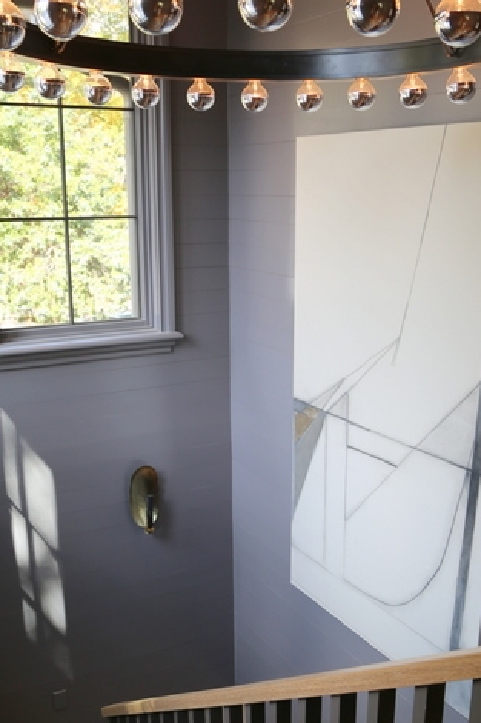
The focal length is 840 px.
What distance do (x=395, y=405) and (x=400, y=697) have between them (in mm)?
1102

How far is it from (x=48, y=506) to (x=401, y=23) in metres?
2.54

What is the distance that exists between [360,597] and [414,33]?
2.06m

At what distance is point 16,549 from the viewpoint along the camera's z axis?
390 cm

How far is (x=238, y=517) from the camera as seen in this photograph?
436cm

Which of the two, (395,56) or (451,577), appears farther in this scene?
(451,577)

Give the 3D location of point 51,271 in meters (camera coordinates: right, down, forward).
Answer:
(-0.85, -0.40, 3.89)

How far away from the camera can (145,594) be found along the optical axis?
168 inches

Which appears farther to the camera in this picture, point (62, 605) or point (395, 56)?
point (62, 605)

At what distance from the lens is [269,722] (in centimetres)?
405

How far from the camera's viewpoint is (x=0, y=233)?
12.3ft

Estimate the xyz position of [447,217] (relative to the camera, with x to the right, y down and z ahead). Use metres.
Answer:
(0.65, -0.45, 2.66)

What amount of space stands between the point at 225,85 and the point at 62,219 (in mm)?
971

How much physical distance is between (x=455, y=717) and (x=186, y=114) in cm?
282

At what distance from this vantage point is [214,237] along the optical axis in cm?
414

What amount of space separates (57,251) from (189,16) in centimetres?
120

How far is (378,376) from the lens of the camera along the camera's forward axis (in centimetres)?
306

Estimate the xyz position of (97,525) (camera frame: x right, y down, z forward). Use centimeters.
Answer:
(-69, 79, 407)

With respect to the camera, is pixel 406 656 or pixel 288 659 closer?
pixel 406 656

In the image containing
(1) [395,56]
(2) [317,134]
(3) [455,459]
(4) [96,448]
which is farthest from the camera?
(4) [96,448]

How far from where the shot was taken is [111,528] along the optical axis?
410 cm

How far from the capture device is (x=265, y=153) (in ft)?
12.5

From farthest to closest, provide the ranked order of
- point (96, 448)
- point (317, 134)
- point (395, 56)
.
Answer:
point (96, 448) > point (317, 134) > point (395, 56)
